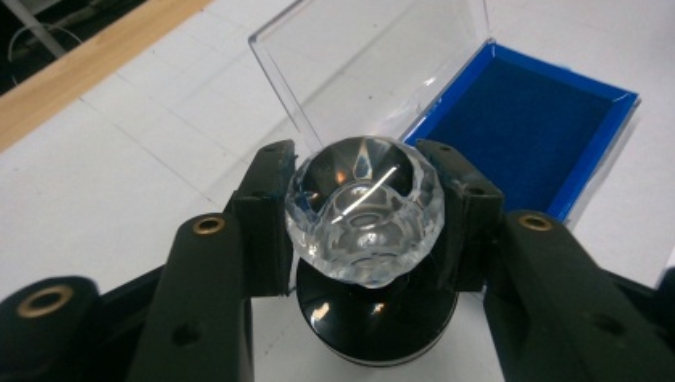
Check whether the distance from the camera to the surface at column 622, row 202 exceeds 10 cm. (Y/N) Y
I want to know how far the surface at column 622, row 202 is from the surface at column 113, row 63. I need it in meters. 0.376 m
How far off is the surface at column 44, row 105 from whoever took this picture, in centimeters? 28.2 cm
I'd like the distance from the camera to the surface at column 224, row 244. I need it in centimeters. 7.1 cm
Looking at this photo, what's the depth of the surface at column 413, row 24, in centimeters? 25.4 cm
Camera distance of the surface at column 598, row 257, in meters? 0.157 m
